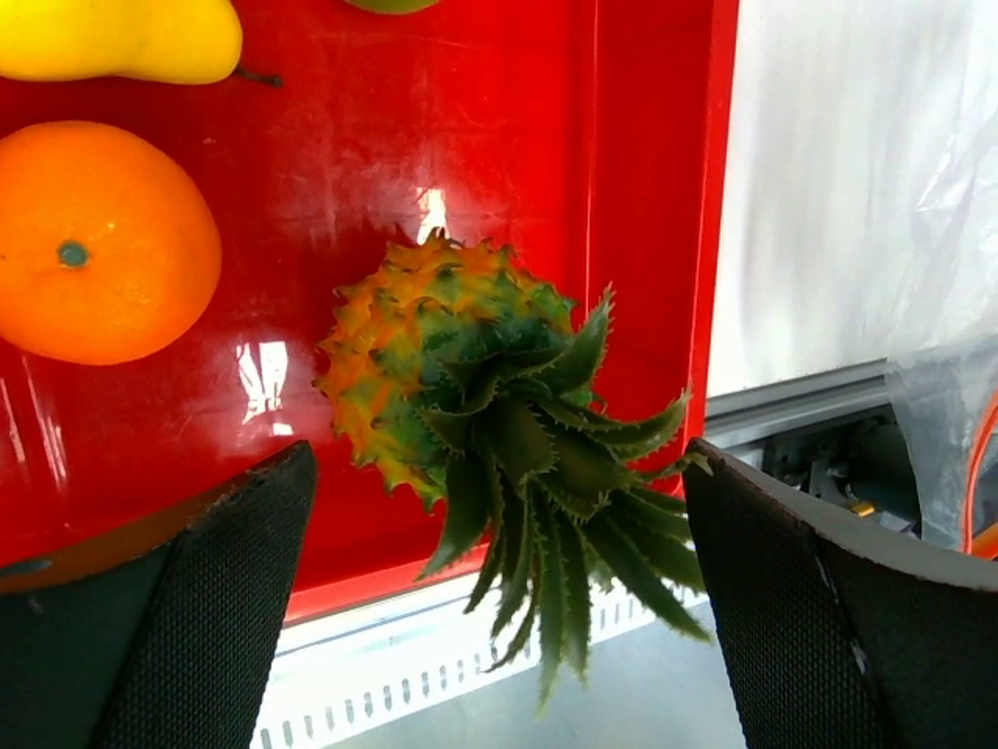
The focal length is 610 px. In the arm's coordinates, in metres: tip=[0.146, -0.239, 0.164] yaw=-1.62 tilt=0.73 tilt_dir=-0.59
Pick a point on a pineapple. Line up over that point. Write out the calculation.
Pineapple: at (445, 367)
Going straight down, the gripper lands at: (493, 441)
Offset right in the image ≈ -0.007 m
Offset up in the image ≈ 0.016 m
Image right, in the arm's axes = (cos(yaw), sin(yaw)) = (cos(-1.62), sin(-1.62)) = (-0.049, -0.999)
Image up, in the arm's axes = (-sin(yaw), cos(yaw)) = (0.999, -0.049)
Move = offset right · image right + offset up · image up = -0.007 · (-0.049, -0.999) + 0.016 · (0.999, -0.049) = (0.016, 0.006) m
New position = tip + move = (0.146, -0.239) + (0.016, 0.006) = (0.162, -0.233) m
Distance to move = √(0.016² + 0.006²) = 0.017 m
Lined up before moving (within 0.02 m)? 0.017 < 0.02, so yes
